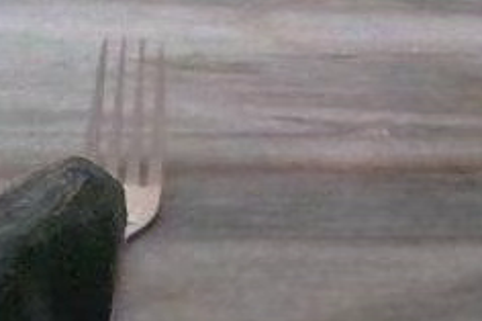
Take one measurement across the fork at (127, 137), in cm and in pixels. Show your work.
Physical span ≈ 2.3 cm
Endpoints: (91, 135), (165, 140)
Apparent span = √((165 - 91)² + (140 - 135)²) = 74 px
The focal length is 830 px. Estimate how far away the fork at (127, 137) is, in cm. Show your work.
Depth = focal length × physical span / apparent span = 830 × 2.3 / 74 = 25.8 cm
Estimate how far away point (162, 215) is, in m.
0.233
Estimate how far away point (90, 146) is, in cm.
25.8
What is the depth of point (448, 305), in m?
0.217
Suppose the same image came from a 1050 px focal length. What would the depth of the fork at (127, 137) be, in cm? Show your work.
Depth = focal length × physical span / apparent span = 1050 × 2.3 / 74 = 32.6 cm
